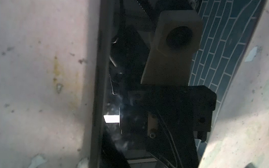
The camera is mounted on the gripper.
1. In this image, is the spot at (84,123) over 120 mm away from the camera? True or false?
False.
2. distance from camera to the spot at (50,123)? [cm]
6.5 cm.
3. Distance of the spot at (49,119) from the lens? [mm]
64 mm.
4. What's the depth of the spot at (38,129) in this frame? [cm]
6.3 cm.
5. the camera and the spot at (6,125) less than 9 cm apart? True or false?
True.
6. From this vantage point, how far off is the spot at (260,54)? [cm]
13.8 cm.
